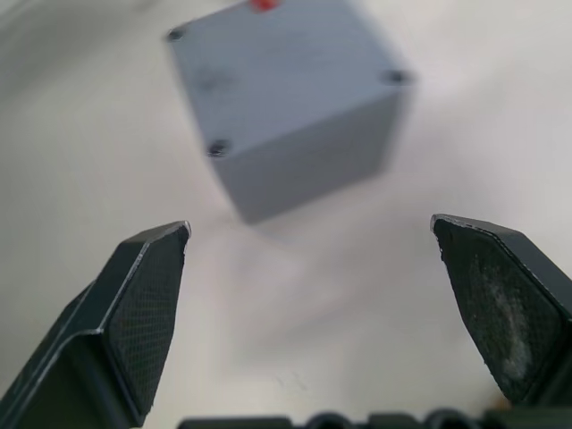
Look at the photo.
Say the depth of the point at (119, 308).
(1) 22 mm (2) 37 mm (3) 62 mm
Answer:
(3) 62 mm
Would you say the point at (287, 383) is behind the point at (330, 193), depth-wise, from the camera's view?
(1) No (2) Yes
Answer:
(1) No
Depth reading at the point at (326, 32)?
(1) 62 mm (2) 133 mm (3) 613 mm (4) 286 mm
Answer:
(2) 133 mm
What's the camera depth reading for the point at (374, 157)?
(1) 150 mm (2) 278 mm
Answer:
(1) 150 mm
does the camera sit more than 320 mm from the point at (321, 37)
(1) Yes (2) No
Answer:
(2) No
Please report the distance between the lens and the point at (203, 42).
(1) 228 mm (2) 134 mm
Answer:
(2) 134 mm
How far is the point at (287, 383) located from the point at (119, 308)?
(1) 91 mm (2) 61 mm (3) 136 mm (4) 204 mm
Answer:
(1) 91 mm
